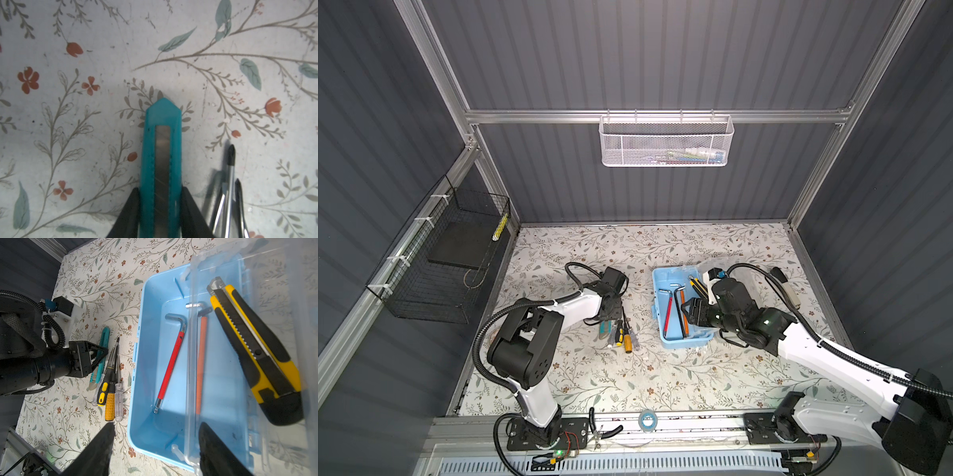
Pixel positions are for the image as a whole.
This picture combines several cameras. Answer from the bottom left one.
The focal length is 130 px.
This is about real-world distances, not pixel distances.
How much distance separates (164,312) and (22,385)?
0.268 m

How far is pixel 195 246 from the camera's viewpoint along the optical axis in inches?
11.56

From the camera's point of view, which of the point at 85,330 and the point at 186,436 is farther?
the point at 85,330

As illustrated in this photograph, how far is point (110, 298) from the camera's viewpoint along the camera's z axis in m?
0.389

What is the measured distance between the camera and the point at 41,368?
0.212m

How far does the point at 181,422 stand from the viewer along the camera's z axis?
0.776 feet

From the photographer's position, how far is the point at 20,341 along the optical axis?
0.562 feet

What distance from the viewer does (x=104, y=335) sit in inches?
14.06

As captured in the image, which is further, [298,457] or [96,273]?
[96,273]

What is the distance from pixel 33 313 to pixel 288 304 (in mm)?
365

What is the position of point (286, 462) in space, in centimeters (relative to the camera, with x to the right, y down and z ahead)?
(16.0, 12.4, 17.4)

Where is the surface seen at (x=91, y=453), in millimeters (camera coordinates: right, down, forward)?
(-34, 45, 67)

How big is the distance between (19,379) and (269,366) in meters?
0.309

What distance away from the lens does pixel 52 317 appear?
25.2 cm

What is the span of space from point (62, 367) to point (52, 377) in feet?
0.073

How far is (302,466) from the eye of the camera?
0.549ft

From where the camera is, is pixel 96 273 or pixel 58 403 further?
pixel 96 273

